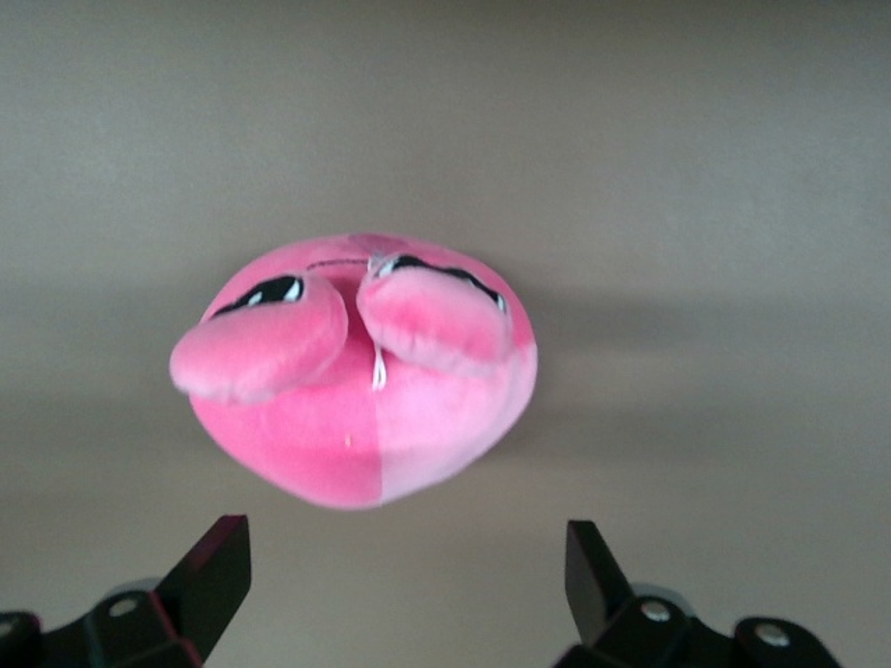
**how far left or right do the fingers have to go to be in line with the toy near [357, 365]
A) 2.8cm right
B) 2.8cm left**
B

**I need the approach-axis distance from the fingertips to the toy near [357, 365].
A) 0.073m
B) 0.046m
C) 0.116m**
A

